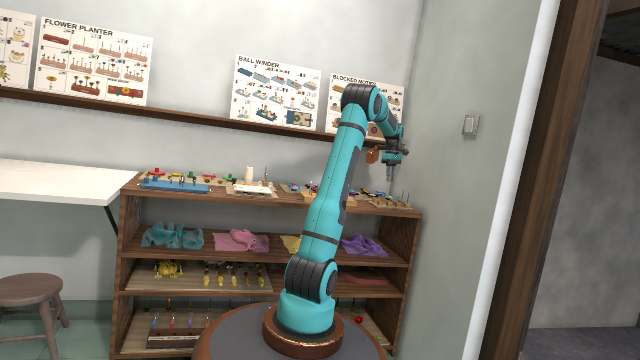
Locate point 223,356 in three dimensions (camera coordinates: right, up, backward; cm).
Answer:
(-26.5, -48.5, -102.4)

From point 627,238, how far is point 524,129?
7.229ft

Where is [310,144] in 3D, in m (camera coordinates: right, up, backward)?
(-0.051, 0.189, -1.981)

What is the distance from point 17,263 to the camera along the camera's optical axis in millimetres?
1708

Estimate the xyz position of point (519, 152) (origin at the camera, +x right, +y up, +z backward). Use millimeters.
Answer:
(720, 99, -1345)

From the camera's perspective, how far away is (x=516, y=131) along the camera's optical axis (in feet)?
4.347

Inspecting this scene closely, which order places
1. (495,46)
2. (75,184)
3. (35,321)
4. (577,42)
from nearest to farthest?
1. (577,42)
2. (75,184)
3. (495,46)
4. (35,321)

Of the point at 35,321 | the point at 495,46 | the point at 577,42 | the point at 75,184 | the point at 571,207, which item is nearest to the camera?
the point at 577,42

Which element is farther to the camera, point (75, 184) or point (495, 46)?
point (495, 46)

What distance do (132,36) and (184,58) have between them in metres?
0.226

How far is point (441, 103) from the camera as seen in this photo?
5.747ft

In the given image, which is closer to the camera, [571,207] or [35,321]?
[35,321]

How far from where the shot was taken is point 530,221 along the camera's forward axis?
1320mm

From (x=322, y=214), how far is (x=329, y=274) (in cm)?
17.8

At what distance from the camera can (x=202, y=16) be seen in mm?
1730

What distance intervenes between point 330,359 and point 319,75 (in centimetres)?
131.1

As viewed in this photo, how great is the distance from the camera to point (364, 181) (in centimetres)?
210.5

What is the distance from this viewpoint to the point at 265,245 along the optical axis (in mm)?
1767

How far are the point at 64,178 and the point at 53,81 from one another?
0.433 m

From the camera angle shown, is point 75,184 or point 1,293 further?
point 1,293

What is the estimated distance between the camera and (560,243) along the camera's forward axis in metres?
2.596

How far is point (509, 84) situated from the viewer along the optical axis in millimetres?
1358

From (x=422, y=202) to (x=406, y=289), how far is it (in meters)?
0.439
